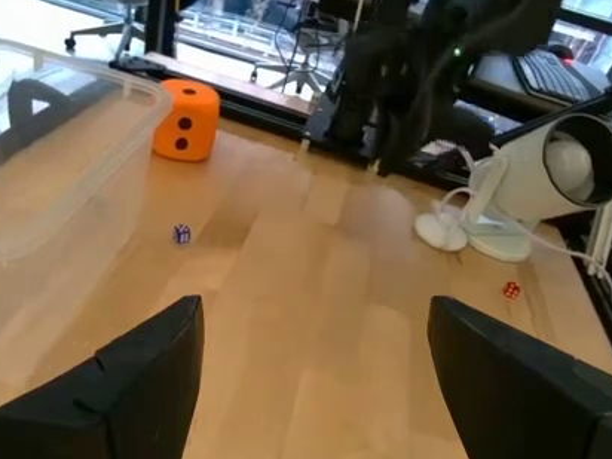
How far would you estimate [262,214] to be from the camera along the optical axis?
603mm

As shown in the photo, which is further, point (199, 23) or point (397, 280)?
point (199, 23)

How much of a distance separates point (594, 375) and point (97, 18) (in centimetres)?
385.0

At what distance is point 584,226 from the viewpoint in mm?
853

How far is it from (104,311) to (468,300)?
0.41 m

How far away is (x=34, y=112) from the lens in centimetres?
52.6

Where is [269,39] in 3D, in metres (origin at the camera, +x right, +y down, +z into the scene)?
(-0.257, -1.299, 3.284)

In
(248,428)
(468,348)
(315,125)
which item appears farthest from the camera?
(315,125)

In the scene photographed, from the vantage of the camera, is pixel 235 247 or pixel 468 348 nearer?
pixel 468 348

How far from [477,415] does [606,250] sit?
835 mm

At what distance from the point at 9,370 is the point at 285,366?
0.22 m

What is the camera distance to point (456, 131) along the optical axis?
0.44 metres

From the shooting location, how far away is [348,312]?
0.51 metres

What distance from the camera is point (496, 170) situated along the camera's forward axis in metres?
0.67

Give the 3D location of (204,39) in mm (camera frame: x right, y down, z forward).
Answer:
(-722, -1335, 3337)

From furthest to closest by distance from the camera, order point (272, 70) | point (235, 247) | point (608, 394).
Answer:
point (272, 70) > point (235, 247) > point (608, 394)

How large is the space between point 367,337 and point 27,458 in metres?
0.46

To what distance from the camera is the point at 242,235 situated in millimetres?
556

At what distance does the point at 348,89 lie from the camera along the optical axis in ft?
2.43

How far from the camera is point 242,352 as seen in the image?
42.1 centimetres

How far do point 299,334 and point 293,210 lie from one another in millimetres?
215

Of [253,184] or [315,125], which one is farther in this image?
[315,125]

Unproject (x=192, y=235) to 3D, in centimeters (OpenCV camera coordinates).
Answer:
(-12.8, 0.7, 52.8)
